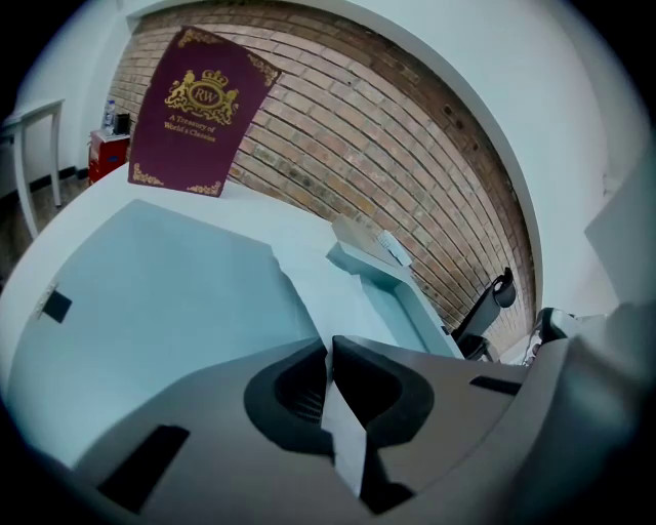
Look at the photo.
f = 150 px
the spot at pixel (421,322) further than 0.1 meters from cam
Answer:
yep
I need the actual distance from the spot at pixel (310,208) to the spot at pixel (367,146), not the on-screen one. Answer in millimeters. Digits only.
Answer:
319
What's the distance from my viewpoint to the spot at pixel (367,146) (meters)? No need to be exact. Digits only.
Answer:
0.47
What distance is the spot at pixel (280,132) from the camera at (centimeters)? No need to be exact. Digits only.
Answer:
45
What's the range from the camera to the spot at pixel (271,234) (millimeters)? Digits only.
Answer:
233
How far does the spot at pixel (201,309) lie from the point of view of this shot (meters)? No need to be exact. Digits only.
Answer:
0.10
